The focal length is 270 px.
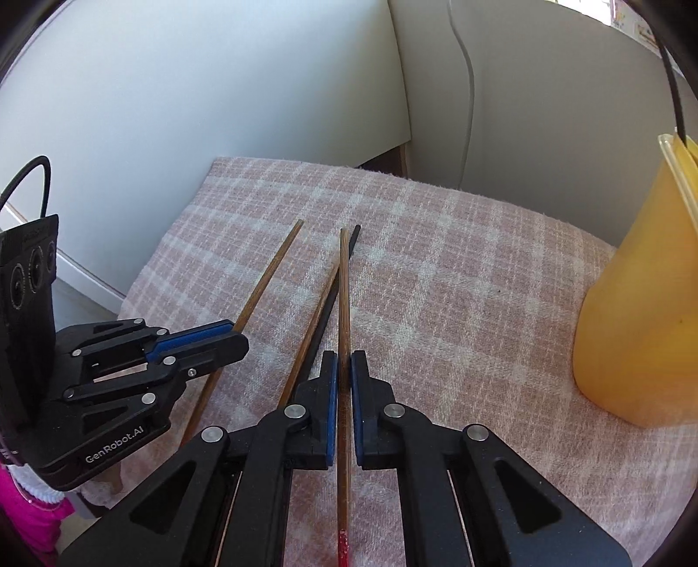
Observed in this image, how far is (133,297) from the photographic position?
24.3 cm

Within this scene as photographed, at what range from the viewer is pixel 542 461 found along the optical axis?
0.329 feet

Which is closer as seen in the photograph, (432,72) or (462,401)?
(462,401)

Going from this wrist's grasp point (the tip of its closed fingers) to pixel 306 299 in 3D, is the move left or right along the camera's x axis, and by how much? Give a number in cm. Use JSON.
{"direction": "left", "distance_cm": 2.7}

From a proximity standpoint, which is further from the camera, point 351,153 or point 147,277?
point 351,153

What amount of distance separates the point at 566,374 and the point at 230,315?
24.3 centimetres

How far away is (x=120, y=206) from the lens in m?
0.263

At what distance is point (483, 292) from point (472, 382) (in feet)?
0.195

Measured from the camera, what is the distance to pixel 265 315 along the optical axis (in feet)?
0.621

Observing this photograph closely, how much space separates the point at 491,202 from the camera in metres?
0.189

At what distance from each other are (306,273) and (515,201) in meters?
0.316

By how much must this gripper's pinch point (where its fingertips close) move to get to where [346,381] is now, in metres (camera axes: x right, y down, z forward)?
(0.000, 0.003, -0.018)

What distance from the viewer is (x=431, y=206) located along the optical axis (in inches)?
7.84

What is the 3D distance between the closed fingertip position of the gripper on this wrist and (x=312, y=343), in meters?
0.044

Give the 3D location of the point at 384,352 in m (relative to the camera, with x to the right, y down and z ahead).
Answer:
(0.025, 0.037, 0.158)

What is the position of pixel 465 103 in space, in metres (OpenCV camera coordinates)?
(0.166, -0.255, 0.272)

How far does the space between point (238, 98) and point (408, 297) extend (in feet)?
1.046

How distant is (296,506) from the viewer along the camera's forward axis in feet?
0.403

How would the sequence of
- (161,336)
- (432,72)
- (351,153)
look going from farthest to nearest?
(351,153)
(432,72)
(161,336)

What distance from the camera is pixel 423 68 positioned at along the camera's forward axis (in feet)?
0.938

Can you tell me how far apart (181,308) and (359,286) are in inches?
6.42

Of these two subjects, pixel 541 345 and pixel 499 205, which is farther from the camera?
pixel 499 205

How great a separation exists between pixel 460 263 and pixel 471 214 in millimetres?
48

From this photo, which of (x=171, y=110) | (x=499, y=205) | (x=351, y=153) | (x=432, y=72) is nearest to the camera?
(x=499, y=205)

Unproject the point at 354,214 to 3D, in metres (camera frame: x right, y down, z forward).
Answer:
(0.009, -0.062, 0.214)

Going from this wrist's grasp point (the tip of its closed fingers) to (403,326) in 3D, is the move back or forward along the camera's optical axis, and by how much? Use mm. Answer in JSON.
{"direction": "forward", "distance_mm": 33}

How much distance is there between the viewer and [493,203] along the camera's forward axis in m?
0.189
